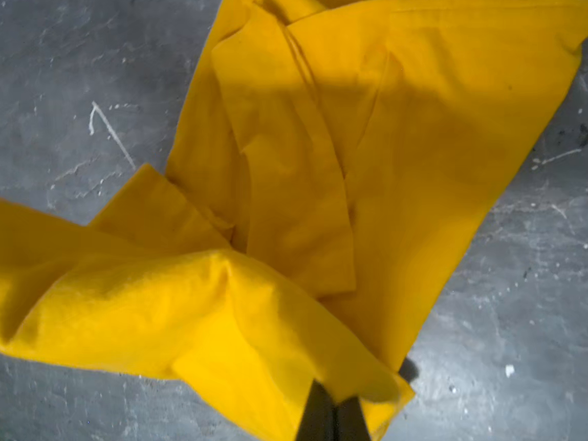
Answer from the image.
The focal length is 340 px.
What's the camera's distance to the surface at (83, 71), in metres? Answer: I'd estimate 0.309 m.
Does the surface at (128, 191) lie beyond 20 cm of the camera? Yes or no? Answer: Yes.
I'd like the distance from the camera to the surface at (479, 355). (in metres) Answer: Roughly 0.185 m.
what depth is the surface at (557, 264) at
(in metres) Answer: That's 0.162 m.
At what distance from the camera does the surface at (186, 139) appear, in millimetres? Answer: Approximately 253 mm.
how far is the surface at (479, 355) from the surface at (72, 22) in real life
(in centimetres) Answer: approx 38.8 cm
